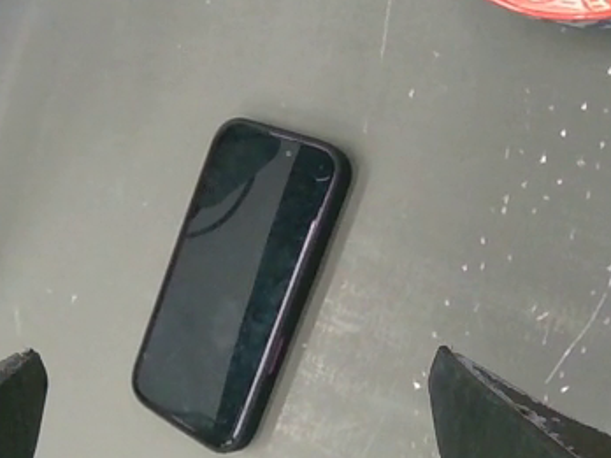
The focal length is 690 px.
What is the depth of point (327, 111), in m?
0.318
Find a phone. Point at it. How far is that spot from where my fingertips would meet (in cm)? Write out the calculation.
Where the fingertips would meet: pixel (237, 367), depth ≈ 14.9 cm
Phone: pixel (273, 188), depth ≈ 31.7 cm
Ahead = object depth - fingertip depth = 31.7 - 14.9 = 16.8 cm
Right of the fingertips ≈ 1.2 cm
Down from the fingertips ≈ -5.9 cm
Straight-line distance = √(ahead² + right² + down²) = √(16.8² + 1.2² + (-5.9)²) = 17.8 cm
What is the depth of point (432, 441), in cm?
27.7
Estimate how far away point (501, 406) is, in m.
0.110
